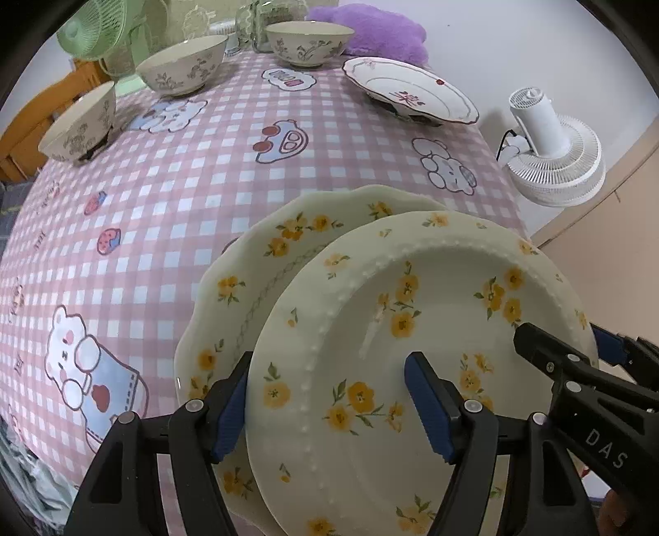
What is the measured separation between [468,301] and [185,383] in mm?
153

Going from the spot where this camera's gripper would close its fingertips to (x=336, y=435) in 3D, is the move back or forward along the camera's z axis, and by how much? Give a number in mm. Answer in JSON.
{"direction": "back", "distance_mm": 32}

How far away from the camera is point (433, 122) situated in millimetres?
222

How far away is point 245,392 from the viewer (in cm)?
9.2

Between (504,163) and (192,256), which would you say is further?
(504,163)

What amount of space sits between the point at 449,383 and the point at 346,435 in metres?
0.05

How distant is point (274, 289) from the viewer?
0.436 ft

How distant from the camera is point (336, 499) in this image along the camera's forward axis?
77mm

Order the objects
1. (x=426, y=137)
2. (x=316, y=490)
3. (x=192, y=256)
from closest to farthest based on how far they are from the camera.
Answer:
(x=316, y=490) → (x=192, y=256) → (x=426, y=137)

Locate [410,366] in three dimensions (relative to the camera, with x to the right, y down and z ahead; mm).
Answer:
(36, 36, 109)

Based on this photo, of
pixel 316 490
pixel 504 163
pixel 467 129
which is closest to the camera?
pixel 316 490

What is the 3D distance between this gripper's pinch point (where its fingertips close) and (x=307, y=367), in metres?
0.04

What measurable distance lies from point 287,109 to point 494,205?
236 millimetres

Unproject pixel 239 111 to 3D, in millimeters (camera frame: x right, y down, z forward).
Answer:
(-100, -190, 210)

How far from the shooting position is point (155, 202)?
16.2 cm

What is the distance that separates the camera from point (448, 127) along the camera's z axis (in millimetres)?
246

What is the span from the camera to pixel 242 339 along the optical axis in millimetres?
121

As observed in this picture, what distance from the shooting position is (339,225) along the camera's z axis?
0.466 feet

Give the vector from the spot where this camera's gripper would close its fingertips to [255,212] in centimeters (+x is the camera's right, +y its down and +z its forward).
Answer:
(-5.4, -8.8, 3.7)

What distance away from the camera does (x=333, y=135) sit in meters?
0.21

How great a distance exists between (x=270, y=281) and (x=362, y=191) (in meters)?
0.07

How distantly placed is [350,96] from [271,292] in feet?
0.86

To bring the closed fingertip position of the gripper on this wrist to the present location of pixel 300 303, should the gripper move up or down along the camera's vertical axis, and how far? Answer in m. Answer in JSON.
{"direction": "up", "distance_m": 0.028}

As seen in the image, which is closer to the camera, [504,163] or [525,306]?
[525,306]

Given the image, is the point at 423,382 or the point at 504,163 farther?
the point at 504,163

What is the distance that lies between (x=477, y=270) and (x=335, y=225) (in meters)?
0.09

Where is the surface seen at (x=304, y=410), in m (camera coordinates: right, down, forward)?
(-0.011, 0.047, 0.089)
